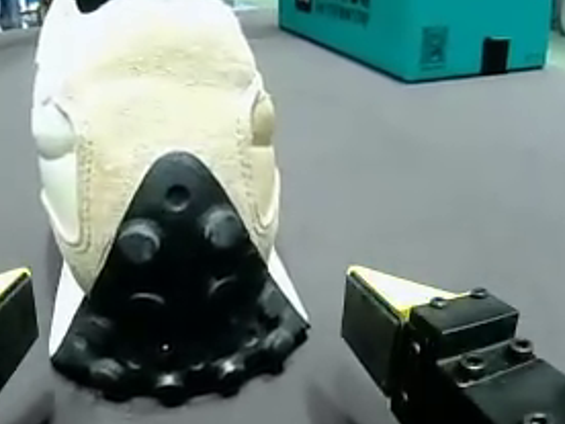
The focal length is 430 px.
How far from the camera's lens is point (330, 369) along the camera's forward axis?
0.15m

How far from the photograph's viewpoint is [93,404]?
12.8 cm

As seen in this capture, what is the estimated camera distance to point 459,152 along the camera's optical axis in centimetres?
30.8

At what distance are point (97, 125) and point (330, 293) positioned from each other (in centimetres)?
12.4

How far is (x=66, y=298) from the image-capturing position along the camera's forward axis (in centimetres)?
15.0

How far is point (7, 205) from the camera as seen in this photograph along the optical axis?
0.22 m

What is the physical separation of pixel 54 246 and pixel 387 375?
0.17 metres

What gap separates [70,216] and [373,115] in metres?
0.30

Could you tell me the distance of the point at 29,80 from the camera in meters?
0.42

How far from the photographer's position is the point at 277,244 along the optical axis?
0.21 m

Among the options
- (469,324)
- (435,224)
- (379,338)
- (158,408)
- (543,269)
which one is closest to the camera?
(469,324)

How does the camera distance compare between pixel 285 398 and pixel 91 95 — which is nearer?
pixel 91 95

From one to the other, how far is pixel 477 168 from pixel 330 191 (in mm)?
116

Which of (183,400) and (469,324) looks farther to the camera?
(183,400)

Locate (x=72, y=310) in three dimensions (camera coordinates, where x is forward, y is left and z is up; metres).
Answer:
(0.147, 0.075, -0.040)

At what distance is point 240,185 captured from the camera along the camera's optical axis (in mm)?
111

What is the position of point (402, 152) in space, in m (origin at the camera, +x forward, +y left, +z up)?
(0.305, -0.088, 0.040)

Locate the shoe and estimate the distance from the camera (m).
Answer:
[150, 121], 0.098 m
